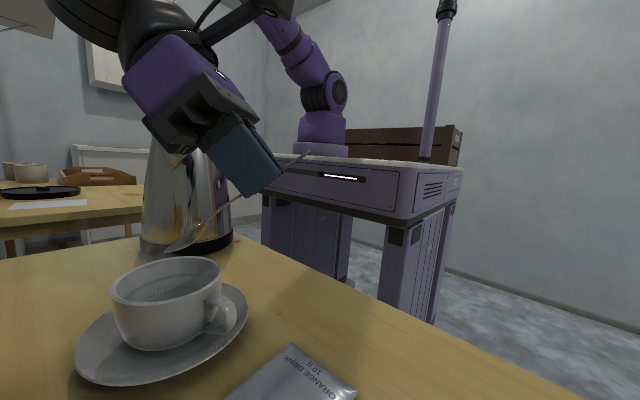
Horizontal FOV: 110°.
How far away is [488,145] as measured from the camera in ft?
5.976

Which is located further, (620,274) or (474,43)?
(474,43)

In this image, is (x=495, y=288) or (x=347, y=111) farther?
(x=347, y=111)

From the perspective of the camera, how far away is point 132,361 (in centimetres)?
19.5

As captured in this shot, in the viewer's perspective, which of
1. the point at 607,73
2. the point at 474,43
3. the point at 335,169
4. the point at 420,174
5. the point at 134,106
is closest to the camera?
the point at 420,174

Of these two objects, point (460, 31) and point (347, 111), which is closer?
point (460, 31)

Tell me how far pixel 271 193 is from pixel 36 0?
1.050 meters

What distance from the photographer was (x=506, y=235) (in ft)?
5.908

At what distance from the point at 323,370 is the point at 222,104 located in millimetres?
233

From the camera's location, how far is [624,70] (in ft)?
4.507

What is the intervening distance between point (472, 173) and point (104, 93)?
3.441 m

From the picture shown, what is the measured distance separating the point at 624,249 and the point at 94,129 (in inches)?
167.12

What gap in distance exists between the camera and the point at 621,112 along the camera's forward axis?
1395 millimetres

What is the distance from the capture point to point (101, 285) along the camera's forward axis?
30.9cm

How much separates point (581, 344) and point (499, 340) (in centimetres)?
48.8

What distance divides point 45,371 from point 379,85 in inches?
105.06

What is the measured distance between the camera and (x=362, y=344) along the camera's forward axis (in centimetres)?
24.2

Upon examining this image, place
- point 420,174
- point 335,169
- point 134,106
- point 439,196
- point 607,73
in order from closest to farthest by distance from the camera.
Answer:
1. point 420,174
2. point 335,169
3. point 439,196
4. point 607,73
5. point 134,106

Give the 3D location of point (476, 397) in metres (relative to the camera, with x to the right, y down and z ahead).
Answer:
(0.134, 0.169, 0.194)

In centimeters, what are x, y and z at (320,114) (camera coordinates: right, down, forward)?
(0.2, -26.7, 70.9)

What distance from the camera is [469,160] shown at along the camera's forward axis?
1911 mm

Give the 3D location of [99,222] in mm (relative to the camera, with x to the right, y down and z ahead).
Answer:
(-684, 70, 704)

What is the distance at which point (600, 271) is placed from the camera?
1506 mm
